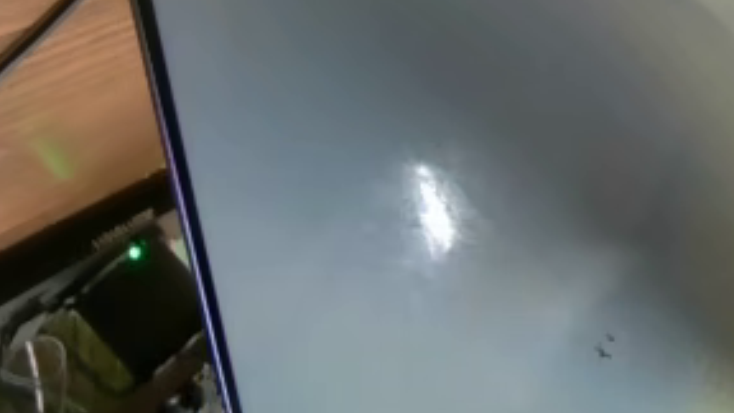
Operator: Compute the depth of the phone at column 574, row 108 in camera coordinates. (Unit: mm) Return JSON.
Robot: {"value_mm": 72}
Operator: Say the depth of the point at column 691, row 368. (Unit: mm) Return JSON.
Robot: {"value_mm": 85}
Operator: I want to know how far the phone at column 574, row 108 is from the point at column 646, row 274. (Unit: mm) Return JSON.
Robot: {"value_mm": 19}
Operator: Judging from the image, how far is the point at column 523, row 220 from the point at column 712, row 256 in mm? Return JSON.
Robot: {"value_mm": 19}
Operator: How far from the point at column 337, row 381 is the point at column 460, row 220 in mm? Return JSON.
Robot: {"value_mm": 25}
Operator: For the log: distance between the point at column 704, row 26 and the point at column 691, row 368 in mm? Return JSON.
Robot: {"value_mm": 38}
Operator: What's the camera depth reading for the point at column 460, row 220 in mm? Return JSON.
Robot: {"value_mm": 81}
